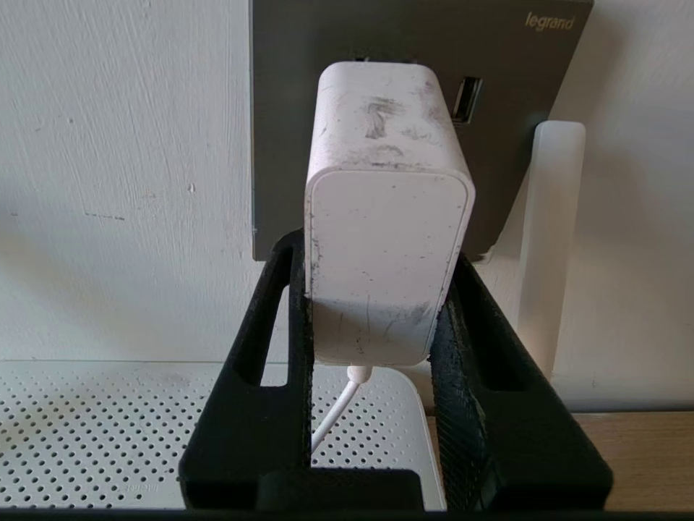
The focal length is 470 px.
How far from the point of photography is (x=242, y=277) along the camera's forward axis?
190mm

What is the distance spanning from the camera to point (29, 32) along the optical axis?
12.7 cm

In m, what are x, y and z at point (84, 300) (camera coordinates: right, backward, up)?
(-0.112, -0.192, -0.017)

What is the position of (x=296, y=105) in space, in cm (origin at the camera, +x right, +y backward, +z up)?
(-1.5, -13.6, 4.5)

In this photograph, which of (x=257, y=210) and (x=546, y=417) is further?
(x=257, y=210)

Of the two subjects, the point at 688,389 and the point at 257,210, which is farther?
the point at 688,389

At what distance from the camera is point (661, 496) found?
0.216 meters

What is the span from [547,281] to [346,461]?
0.107m

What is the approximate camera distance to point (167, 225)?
0.562ft

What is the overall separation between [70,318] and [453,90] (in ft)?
0.592

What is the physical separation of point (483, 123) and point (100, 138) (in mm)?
122

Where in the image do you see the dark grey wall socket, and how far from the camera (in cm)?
(288, 109), 13.7 cm

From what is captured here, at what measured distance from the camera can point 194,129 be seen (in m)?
0.149

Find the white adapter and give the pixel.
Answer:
(385, 239)

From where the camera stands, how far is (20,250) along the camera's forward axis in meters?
0.174

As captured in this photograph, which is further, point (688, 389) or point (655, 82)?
point (688, 389)

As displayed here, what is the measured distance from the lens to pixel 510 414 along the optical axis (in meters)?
0.074

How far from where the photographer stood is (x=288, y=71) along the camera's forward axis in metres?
0.130

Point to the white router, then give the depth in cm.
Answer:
(79, 435), 18.9 cm

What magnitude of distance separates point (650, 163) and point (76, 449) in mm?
252
